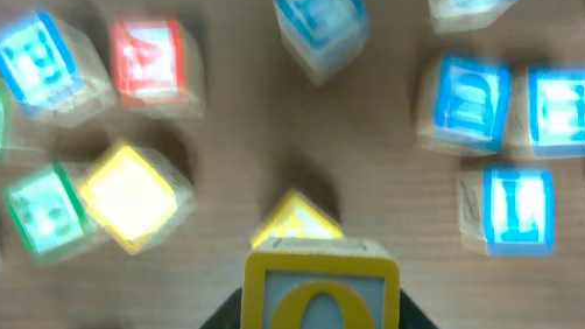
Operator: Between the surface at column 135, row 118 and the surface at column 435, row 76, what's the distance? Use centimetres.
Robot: 15
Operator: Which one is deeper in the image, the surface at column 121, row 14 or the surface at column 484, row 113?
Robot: surface at column 121, row 14
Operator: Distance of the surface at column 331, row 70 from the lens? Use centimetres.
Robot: 19
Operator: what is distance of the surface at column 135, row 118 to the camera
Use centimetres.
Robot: 20
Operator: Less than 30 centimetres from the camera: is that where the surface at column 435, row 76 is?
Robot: yes
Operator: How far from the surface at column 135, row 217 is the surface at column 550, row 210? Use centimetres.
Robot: 18
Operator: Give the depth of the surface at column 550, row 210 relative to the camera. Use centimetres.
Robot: 16
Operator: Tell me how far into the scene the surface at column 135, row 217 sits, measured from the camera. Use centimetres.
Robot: 16
